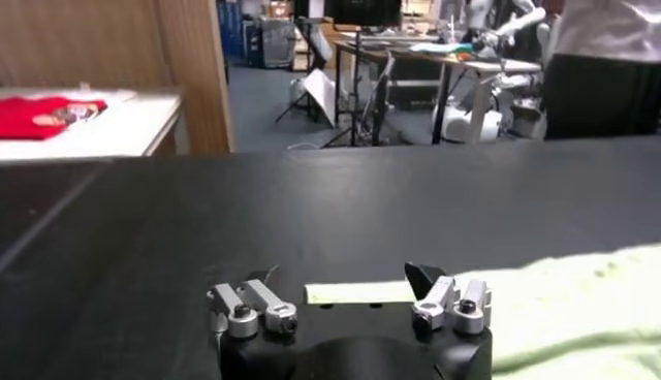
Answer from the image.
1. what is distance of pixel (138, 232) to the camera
37.4 cm
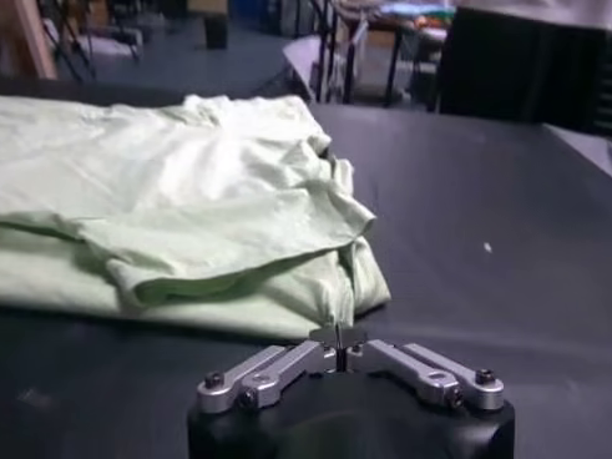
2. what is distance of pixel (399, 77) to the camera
389.3 cm
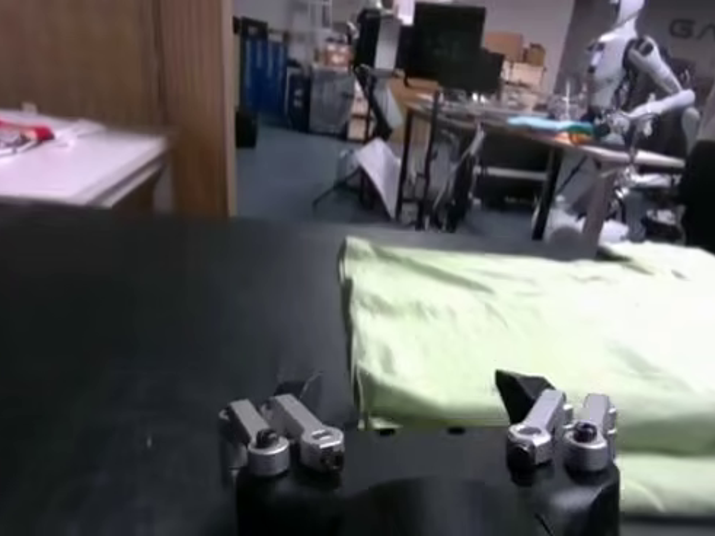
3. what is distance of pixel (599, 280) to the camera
47.6 cm
